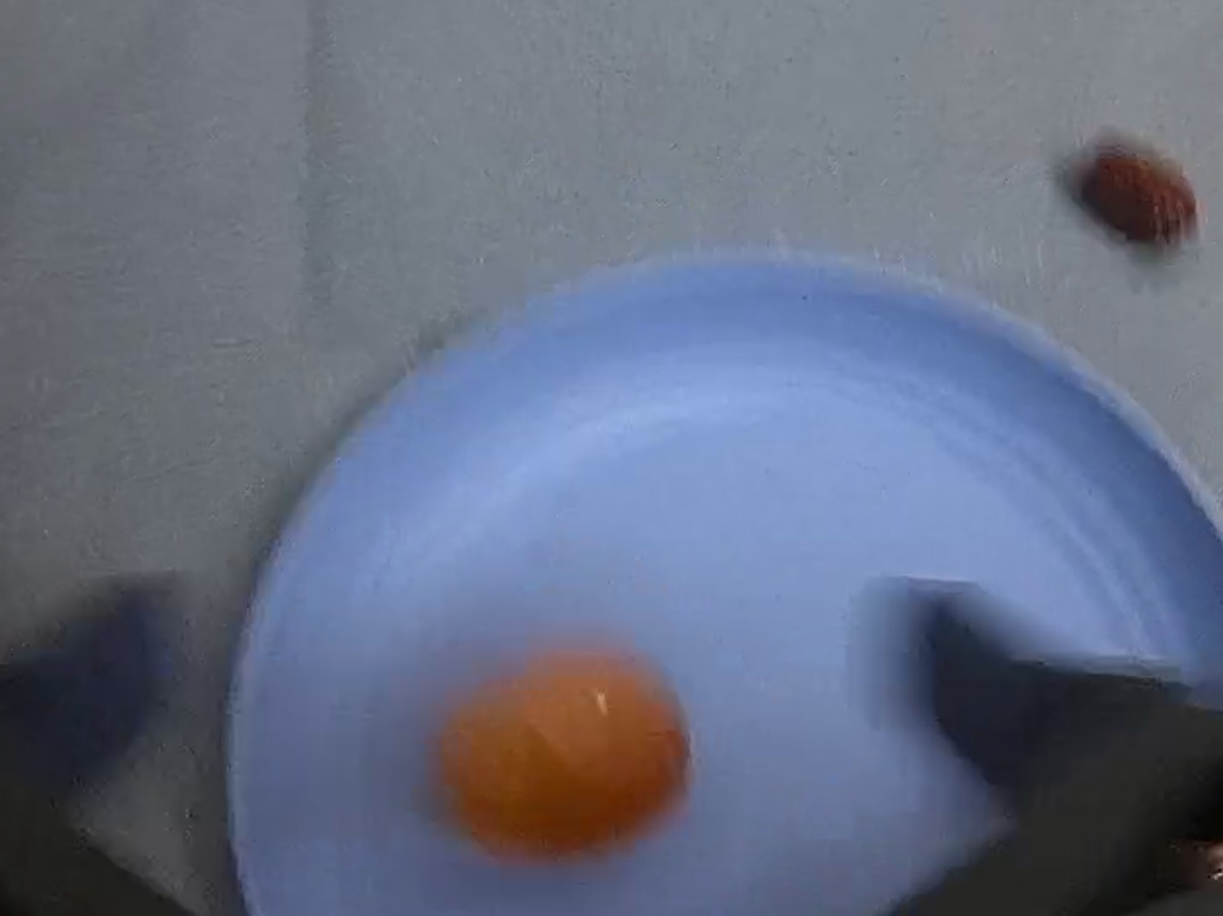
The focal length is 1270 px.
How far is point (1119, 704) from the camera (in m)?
0.10
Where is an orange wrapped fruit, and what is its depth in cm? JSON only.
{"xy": [561, 753], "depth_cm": 19.9}
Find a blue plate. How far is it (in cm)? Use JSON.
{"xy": [753, 412], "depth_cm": 25.7}
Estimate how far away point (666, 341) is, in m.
0.26
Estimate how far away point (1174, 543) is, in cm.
23.1
